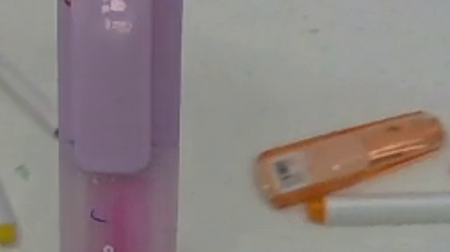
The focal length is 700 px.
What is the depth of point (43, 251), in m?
0.338
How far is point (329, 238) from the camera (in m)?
0.320
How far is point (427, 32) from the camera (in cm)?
33.4
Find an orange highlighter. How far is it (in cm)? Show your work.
Pixel: (299, 171)
Opposite edges: (259, 184), (440, 124)
Span in the image = sqrt((440 - 259)^2 + (184 - 124)^2) = 191 px
Physical span: about 8.6 cm
Depth = focal length * physical span / span in the image = 700 * 8.6 / 191 = 31.5 cm
